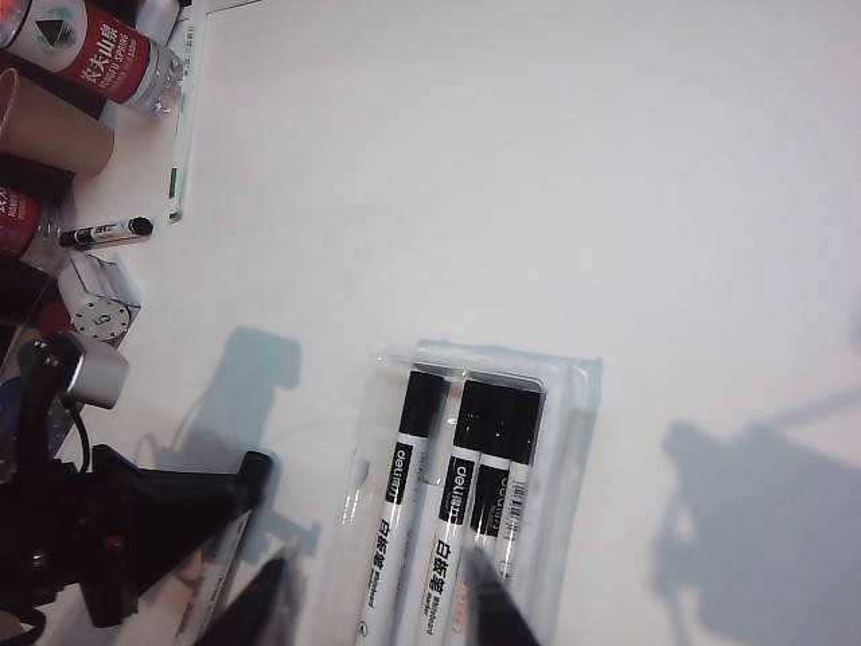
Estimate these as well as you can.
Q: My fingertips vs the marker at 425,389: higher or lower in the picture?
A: lower
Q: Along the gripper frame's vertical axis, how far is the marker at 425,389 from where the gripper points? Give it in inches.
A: down by 4.1
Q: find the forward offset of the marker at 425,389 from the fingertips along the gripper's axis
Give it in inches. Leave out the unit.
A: 6.9
